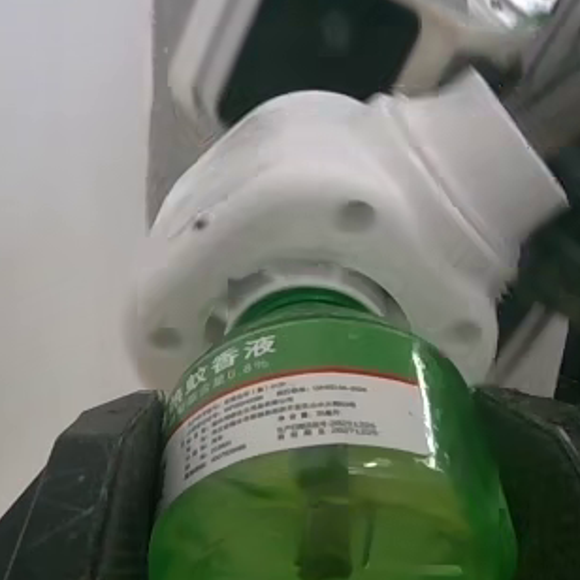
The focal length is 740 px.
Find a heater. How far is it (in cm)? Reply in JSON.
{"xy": [343, 234], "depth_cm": 11.1}
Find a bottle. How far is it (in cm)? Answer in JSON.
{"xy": [324, 507], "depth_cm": 7.6}
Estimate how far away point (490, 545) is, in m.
0.076
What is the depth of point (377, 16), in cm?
13.6
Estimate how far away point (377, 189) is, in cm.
11.0
